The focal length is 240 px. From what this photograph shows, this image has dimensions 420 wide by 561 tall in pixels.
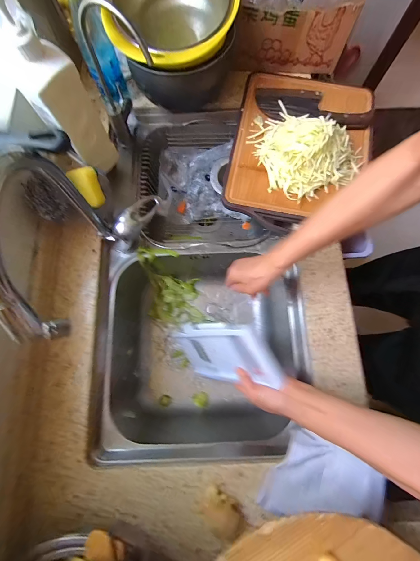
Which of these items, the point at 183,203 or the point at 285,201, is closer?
the point at 285,201

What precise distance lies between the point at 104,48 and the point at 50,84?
0.740 feet

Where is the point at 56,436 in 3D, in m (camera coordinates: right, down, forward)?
(-0.266, 0.271, 0.424)

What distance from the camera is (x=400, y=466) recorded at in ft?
0.938

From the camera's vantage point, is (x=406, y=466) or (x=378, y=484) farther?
(x=378, y=484)

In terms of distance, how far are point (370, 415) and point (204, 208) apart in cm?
56.9

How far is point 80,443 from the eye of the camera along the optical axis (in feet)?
1.380

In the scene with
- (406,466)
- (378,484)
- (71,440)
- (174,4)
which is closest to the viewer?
(406,466)

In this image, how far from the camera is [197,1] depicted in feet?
1.566

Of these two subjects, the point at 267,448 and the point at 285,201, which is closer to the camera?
the point at 267,448

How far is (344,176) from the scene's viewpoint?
50.4 cm

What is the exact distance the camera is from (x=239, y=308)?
2.280 feet

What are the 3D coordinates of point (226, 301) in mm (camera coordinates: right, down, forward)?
(48, 61, 698)

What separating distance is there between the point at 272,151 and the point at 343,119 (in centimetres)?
17.6

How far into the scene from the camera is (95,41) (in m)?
0.487

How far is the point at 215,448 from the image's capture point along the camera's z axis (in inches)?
17.49

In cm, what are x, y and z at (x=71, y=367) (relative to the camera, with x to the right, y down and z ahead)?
(-25.3, 16.0, 44.7)

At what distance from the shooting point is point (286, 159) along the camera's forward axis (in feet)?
1.592

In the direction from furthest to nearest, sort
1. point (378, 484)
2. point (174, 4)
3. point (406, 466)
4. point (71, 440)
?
point (174, 4) → point (71, 440) → point (378, 484) → point (406, 466)

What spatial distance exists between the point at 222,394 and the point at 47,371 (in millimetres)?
404

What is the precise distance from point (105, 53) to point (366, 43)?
2.871 feet

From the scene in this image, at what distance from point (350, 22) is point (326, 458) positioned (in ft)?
2.700

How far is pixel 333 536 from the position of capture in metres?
0.289
